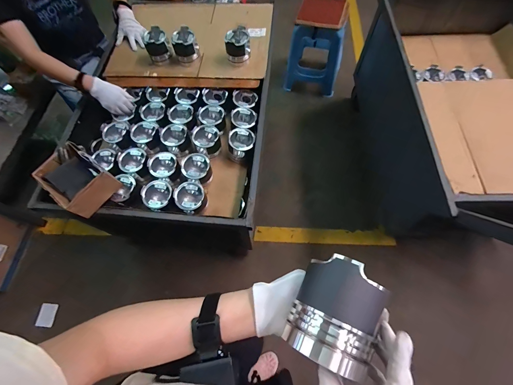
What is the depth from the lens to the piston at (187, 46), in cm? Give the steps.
Opposite edges: (180, 26), (193, 61)
Actual span across the view ≈ 15.2 cm
Span in pixels = √((193 - 180)² + (61 - 26)²) = 37 px
Focal length ≈ 260 px
Depth = focal length × actual span / span in pixels = 260 × 15.2 / 37 = 106.8 cm
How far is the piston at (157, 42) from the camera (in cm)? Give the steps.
Opposite edges: (151, 26), (164, 62)
Actual span across the view ≈ 15.6 cm
Span in pixels = √((164 - 151)² + (62 - 26)²) = 38 px
Depth = focal length × actual span / span in pixels = 260 × 15.6 / 38 = 106.7 cm
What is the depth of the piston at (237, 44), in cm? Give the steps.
Opposite edges: (238, 25), (238, 63)
Actual span across the view ≈ 15.1 cm
Span in pixels = 63 - 25 = 38 px
Depth = focal length × actual span / span in pixels = 260 × 15.1 / 38 = 103.3 cm
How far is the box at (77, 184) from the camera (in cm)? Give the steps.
Opposite edges: (51, 154), (101, 206)
Actual span across the view ≈ 22.7 cm
Span in pixels = √((101 - 51)² + (206 - 154)²) = 72 px
Depth = focal length × actual span / span in pixels = 260 × 22.7 / 72 = 82.0 cm
